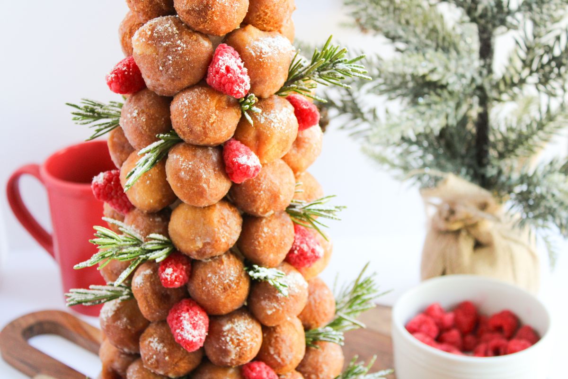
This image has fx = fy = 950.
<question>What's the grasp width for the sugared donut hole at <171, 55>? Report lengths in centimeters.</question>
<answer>3.5 cm</answer>
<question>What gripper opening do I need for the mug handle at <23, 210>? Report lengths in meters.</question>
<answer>0.029 m</answer>
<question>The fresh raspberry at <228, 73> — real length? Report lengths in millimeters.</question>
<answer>25 mm</answer>
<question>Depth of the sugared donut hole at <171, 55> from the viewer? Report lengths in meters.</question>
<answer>0.416 m</answer>
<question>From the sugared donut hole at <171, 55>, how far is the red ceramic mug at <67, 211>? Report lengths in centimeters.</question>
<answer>24.1 cm</answer>
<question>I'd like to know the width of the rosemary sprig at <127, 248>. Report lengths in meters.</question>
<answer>0.024 m</answer>
